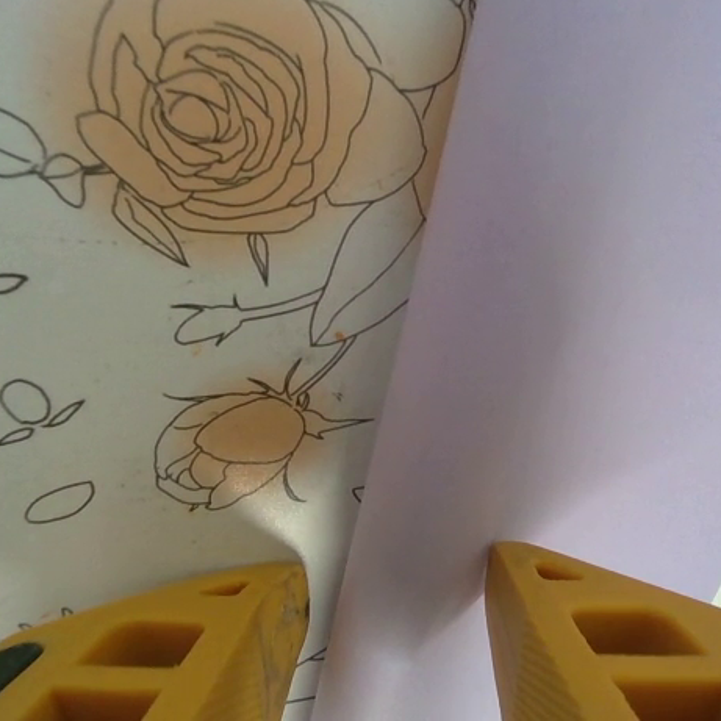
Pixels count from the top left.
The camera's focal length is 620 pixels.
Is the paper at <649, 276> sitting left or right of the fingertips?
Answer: To bring the tool in line with the paper at <649, 276>, nudge it right.
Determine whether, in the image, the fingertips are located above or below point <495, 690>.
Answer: The fingertips appear above point <495, 690> in the image.
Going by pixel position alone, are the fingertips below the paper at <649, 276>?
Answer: Yes.
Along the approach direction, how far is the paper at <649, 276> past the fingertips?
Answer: The forward distance from the fingertips along the tool axis to the paper at <649, 276> is 1.2 cm.
